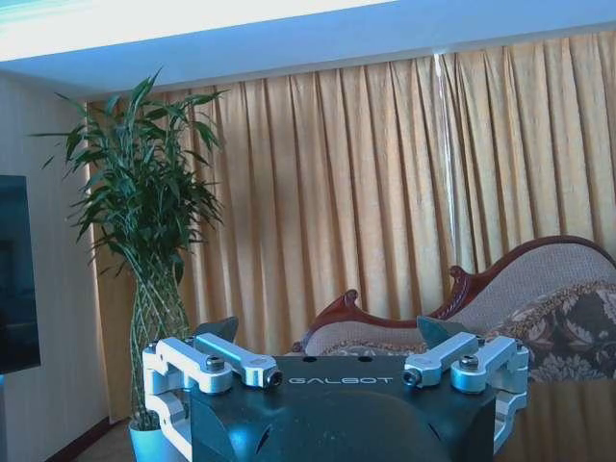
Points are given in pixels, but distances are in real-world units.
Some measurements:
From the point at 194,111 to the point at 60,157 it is 0.9m.
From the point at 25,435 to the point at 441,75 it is 3.3m.
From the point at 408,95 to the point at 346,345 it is 1.7m.
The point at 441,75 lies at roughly 2.5m from the camera.
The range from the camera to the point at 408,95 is 2.5m.
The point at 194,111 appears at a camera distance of 2.7m.
